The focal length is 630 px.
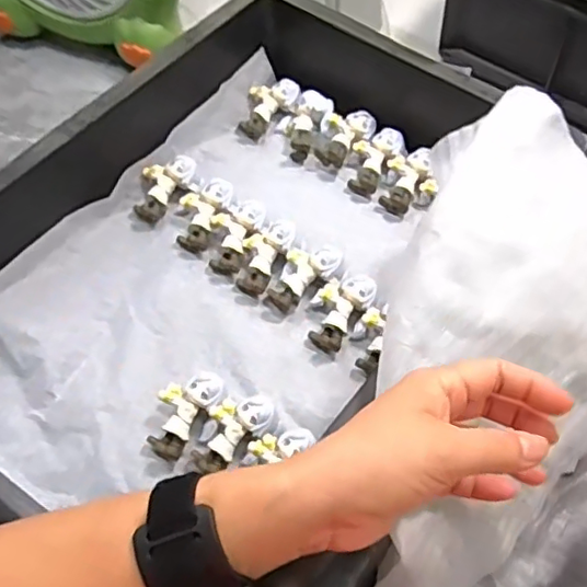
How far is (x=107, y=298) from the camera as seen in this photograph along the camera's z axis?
0.48 meters

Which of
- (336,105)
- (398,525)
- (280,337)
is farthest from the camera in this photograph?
(336,105)

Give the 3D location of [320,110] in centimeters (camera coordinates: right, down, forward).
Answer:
(2.4, -15.4, 55.7)

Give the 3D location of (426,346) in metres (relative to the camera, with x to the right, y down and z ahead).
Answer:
(0.069, 0.028, 0.320)

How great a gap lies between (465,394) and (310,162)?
0.32 metres

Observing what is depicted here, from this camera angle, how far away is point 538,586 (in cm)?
36.4

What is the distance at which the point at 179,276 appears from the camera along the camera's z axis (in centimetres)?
49.5

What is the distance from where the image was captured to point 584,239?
350 millimetres

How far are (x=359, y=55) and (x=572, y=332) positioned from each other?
30.6 cm

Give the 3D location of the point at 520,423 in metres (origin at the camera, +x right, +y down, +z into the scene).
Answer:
(0.115, 0.066, 0.305)

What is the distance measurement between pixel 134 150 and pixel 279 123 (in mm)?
136

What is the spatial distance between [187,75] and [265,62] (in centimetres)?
9.5

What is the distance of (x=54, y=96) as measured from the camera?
25.50 inches

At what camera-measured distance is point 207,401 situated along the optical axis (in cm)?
41.4

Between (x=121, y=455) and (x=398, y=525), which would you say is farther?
(x=121, y=455)

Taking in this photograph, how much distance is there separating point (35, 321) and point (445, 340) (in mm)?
299

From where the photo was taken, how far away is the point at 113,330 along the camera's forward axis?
18.50 inches

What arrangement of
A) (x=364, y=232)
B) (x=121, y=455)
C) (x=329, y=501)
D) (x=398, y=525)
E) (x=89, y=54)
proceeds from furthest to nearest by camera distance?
1. (x=89, y=54)
2. (x=364, y=232)
3. (x=121, y=455)
4. (x=398, y=525)
5. (x=329, y=501)

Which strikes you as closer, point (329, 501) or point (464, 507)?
point (329, 501)

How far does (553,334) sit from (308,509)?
192mm

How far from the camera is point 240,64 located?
569 mm

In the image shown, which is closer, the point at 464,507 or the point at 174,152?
the point at 464,507

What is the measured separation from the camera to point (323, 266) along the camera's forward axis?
1.530 feet
